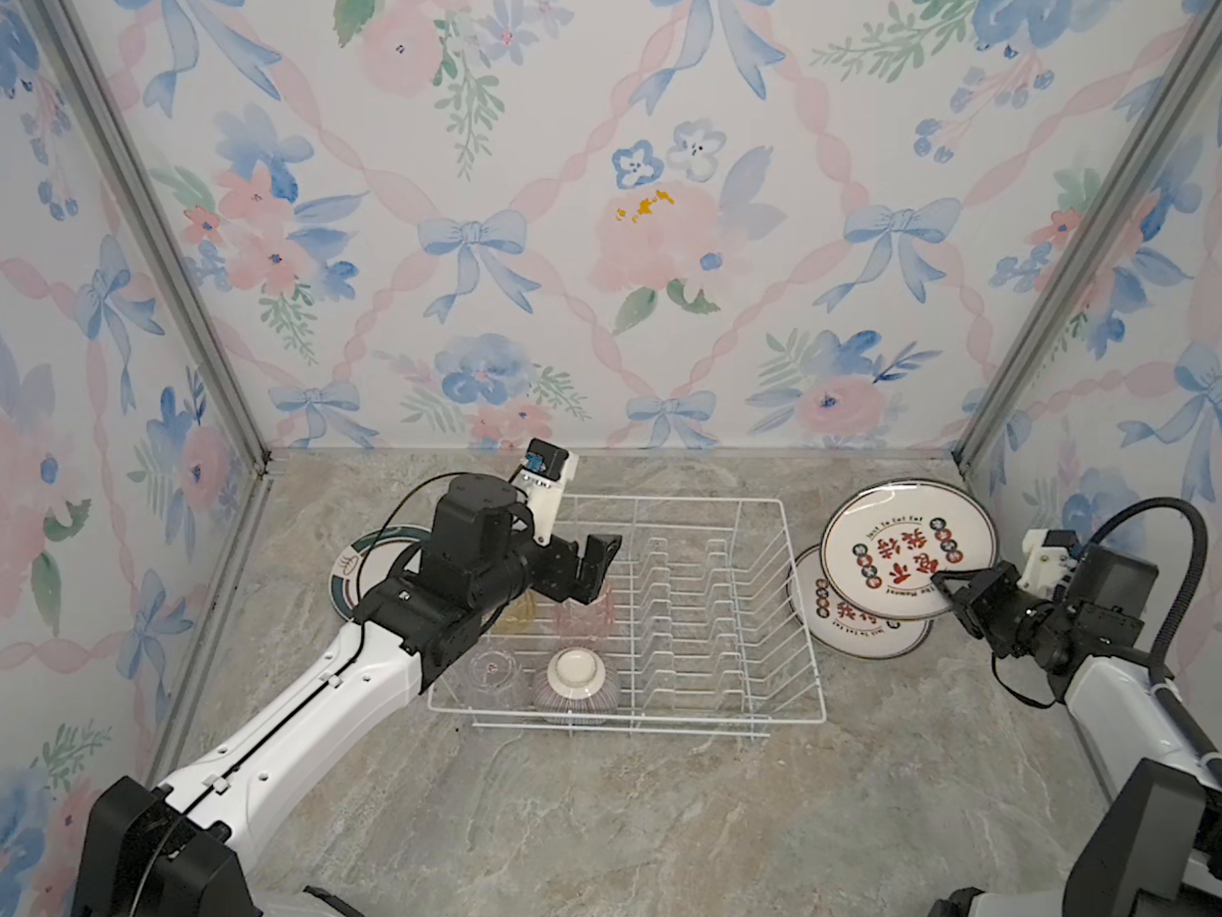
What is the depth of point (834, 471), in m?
1.218
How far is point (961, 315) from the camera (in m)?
1.063
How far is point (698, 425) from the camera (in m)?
1.232
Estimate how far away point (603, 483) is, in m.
1.203
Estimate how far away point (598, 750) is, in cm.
91.6
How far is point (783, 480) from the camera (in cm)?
119.8
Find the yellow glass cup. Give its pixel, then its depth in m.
(519, 618), 0.978 m
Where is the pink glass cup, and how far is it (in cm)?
(595, 619), 93.9 cm
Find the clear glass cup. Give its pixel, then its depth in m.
(492, 669), 0.861 m
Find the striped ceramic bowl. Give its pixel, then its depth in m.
(576, 674), 0.893 m
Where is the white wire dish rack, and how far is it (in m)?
(699, 623), 1.025 m
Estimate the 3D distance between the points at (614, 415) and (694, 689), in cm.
47.3
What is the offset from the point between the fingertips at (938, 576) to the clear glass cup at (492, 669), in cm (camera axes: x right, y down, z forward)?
-52.8, 10.6, -2.0
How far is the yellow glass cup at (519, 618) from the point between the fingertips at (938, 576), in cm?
51.6
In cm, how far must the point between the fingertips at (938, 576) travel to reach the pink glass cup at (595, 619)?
41.3
